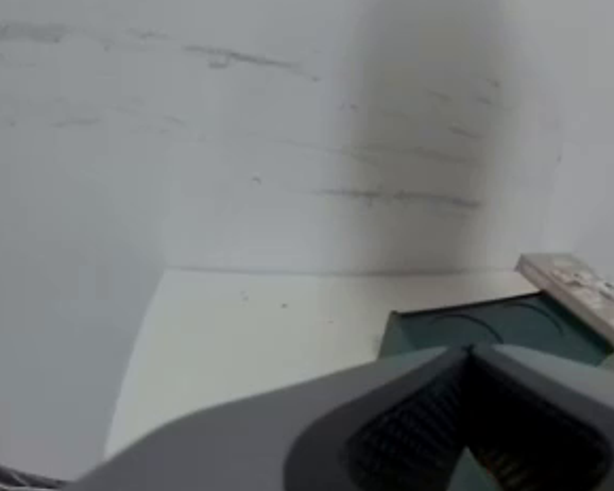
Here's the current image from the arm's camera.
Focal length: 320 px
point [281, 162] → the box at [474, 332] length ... 315 millimetres.
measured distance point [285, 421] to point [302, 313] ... 371 millimetres.
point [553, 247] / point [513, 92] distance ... 376 millimetres.
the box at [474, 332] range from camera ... 309 millimetres.
